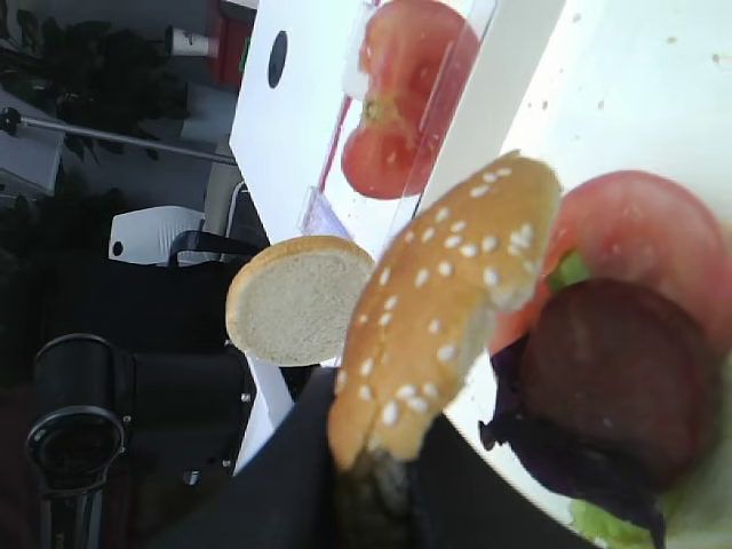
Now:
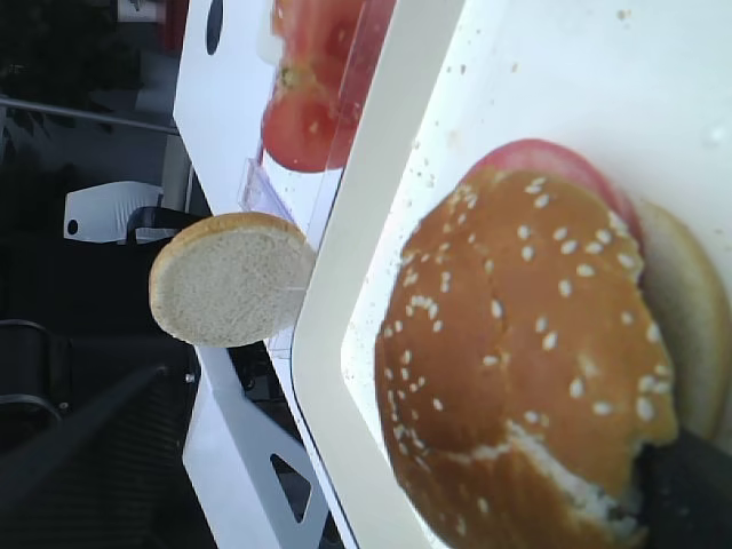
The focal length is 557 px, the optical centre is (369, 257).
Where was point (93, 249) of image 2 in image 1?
[137, 271]
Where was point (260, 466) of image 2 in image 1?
hidden
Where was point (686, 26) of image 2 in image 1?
out of view
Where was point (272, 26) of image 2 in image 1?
[360, 63]
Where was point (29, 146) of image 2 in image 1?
[78, 170]
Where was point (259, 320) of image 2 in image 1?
[323, 342]
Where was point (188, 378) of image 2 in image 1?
[243, 397]
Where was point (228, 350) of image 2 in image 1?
[282, 369]
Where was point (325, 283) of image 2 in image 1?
hidden
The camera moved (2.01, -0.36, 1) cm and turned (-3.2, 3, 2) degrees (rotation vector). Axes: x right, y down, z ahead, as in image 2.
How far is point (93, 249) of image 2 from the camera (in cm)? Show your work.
Match in image 1: (137, 271)
Lens distortion: small
Without the rotation = (137, 271) rotated by (3.2, -3, -2) degrees = (102, 249)
Shift in x = 102 - 93 = 9 px, too small to triangulate
Depth ≈ 170.8 cm
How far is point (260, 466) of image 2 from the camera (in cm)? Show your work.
Match in image 1: hidden, so can't triangulate
Depth ≈ 42.5 cm
